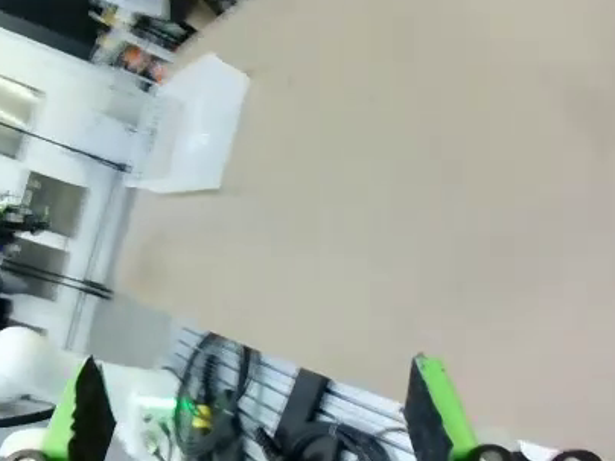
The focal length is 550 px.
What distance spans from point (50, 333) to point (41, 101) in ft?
6.18

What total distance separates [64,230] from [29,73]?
1.31m

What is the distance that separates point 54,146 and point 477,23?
13.671 ft

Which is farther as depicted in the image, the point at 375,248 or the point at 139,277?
the point at 139,277

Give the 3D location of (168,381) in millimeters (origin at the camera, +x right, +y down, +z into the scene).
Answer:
(-271, 301, 1042)

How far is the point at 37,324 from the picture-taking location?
4001mm

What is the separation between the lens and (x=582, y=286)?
1.098 ft

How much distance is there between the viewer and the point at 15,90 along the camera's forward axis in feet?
12.50

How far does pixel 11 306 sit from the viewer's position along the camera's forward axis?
3876 millimetres

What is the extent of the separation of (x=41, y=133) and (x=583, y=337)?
435.1 centimetres

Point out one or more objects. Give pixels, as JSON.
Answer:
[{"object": "basket", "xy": [192, 133]}]

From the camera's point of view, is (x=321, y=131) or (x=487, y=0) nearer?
(x=487, y=0)

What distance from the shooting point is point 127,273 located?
1.10m

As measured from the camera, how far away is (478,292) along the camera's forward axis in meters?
0.41

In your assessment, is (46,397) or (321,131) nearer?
(321,131)

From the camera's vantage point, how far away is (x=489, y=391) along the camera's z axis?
371 millimetres

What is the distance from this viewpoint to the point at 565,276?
347 mm

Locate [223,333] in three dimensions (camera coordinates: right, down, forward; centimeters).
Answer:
(-10.8, 13.5, 70.1)
